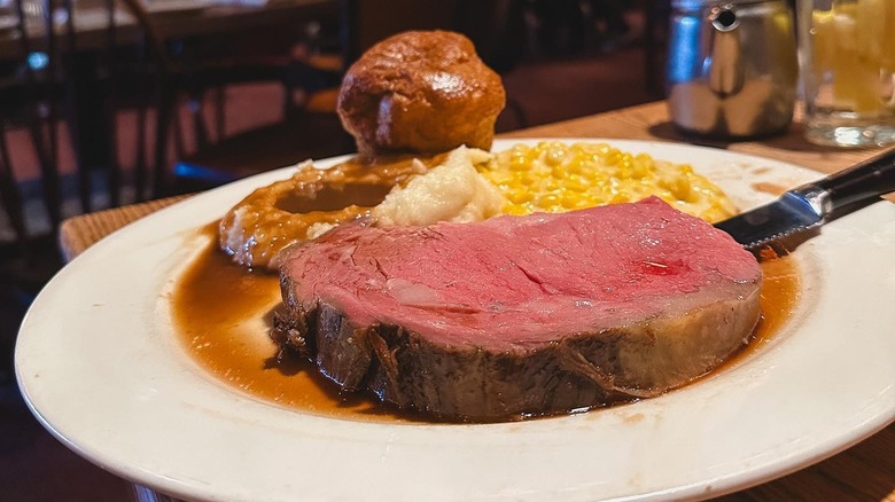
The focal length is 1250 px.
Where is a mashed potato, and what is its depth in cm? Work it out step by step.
Location: (444, 194)
Endpoints: (373, 214), (488, 181)
Size in pixels = √((488 − 373)² + (214 − 181)²) = 120 px
True size ≈ 4.5 cm
Depth = focal length × true size / size in pixels = 1250 × 4.5 / 120 = 46.9 cm
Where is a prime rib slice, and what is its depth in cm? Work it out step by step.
Location: (521, 308)
Endpoints: (277, 322), (755, 298)
Size in pixels = √((755 − 277)² + (322 − 298)²) = 479 px
True size ≈ 14.1 cm
Depth = focal length × true size / size in pixels = 1250 × 14.1 / 479 = 36.8 cm
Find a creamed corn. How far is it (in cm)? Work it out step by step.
Location: (597, 180)
Endpoints: (477, 166), (730, 201)
Size in pixels = √((730 − 477)² + (201 − 166)²) = 255 px
True size ≈ 10.2 cm
Depth = focal length × true size / size in pixels = 1250 × 10.2 / 255 = 50.0 cm
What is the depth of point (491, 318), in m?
0.361
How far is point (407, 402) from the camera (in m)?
0.358
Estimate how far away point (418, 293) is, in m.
0.375
